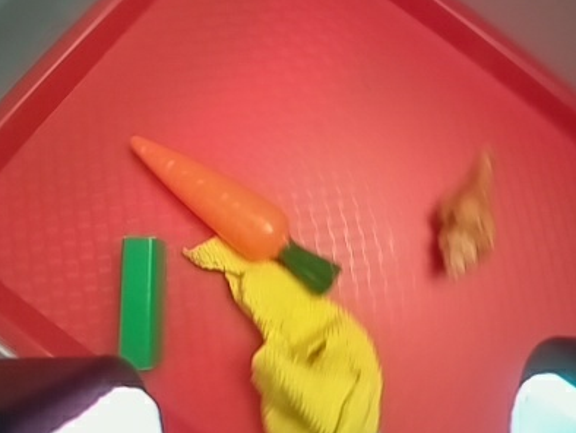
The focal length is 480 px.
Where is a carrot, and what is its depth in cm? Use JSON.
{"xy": [215, 199], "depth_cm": 25.3}
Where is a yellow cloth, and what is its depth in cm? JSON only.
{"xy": [309, 378], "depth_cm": 23.8}
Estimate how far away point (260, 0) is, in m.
0.298
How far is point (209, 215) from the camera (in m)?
0.255
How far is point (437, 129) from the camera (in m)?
0.304
